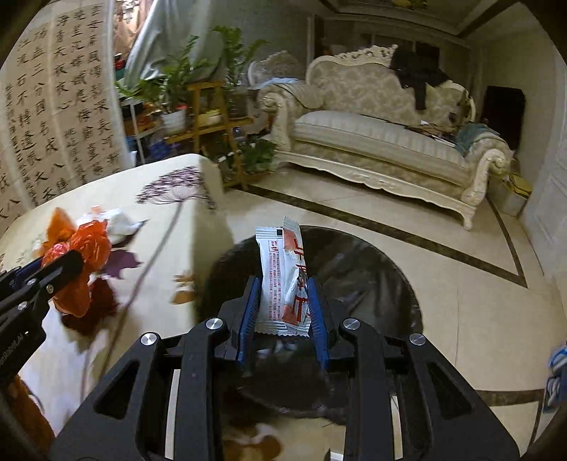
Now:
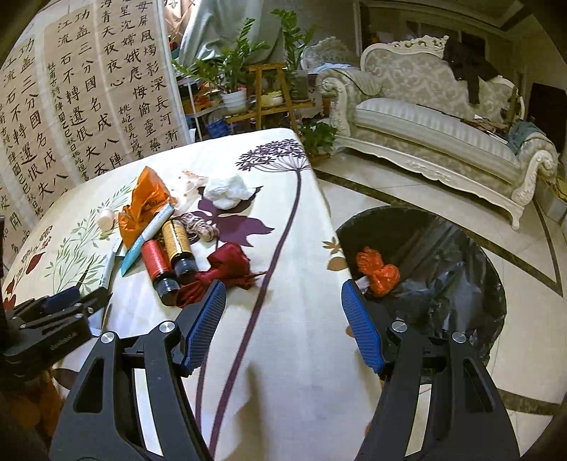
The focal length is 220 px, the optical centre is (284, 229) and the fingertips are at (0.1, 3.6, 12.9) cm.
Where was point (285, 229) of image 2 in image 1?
[148, 263]
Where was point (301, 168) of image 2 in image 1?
[186, 199]
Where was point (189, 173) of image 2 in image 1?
[97, 209]
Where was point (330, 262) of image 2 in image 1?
[174, 295]
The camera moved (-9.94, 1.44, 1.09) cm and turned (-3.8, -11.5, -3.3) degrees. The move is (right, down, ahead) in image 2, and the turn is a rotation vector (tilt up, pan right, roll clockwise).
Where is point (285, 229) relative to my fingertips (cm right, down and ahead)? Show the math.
Same point in image 1: (148, 263)
Lens distortion: too large to triangulate
Estimated depth ~ 20.8 cm
Right of the camera = (x - centre x) * depth / focal length = (285 - 284) * 20.8 / 220 = 0.1 cm
Down from the camera = (y - centre y) * depth / focal length = (229 - 229) * 20.8 / 220 = 0.0 cm
Offset = (right, down, depth) - fingertips = (0.1, 0.0, 20.8) - (0.1, 3.6, 12.9) = (0.0, -3.6, 7.9) cm
Between the fingers? no
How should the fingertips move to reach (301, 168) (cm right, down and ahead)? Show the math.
Same point in image 1: (186, 199)
Lens distortion: too large to triangulate
Estimated depth ~ 29.0 cm
Right of the camera ~ 2.4 cm
Down from the camera ~ -8.2 cm
Offset = (right, down, depth) - fingertips = (2.4, -8.2, 29.0) - (0.1, 3.6, 12.9) = (2.3, -11.8, 16.1) cm
Between the fingers? no
